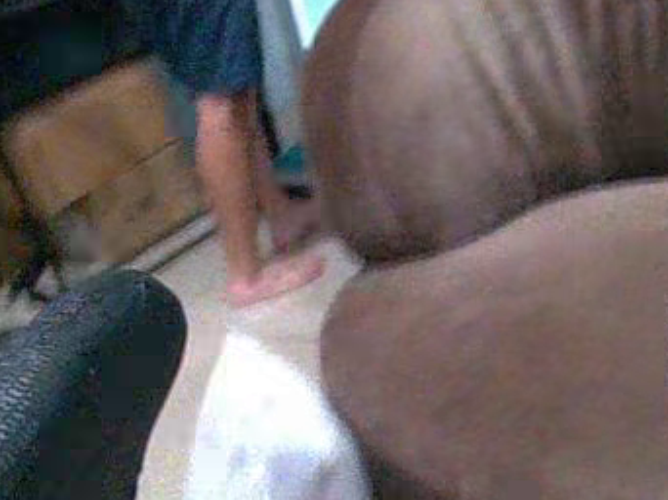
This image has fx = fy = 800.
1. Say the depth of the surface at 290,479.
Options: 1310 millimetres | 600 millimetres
600 millimetres
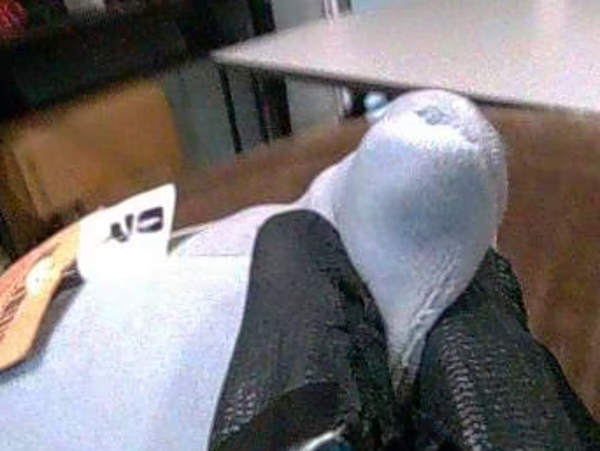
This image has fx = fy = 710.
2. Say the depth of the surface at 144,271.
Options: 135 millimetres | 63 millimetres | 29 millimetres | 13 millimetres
135 millimetres
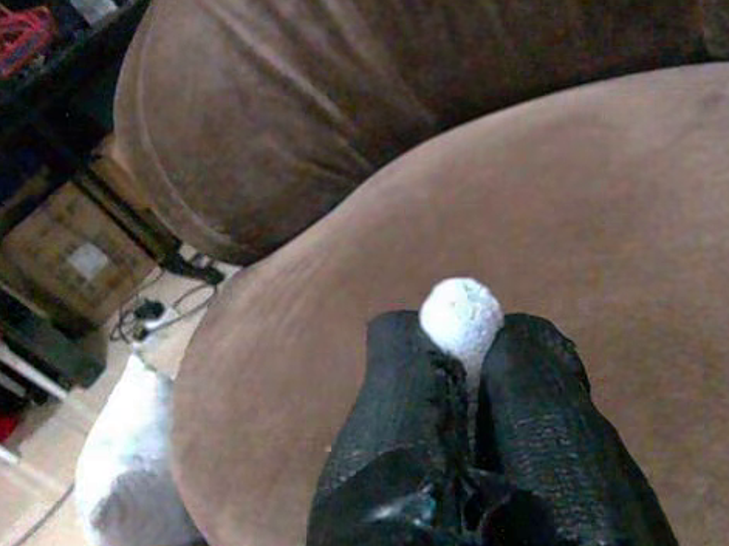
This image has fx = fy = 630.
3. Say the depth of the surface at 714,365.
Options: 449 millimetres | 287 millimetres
287 millimetres
